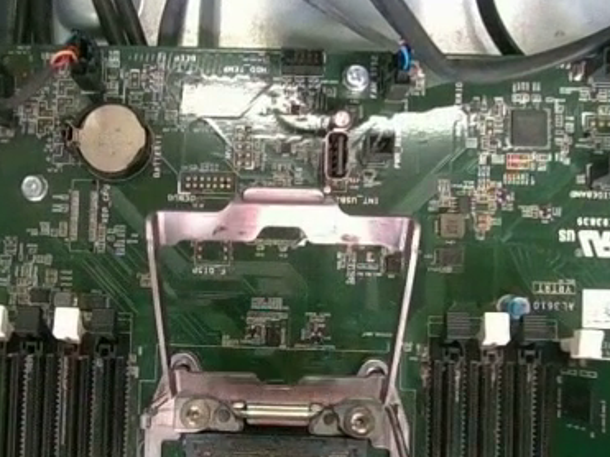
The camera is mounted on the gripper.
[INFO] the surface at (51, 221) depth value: 19.0cm.
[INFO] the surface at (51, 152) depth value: 19.3cm.
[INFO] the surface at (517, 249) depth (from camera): 19.5cm.
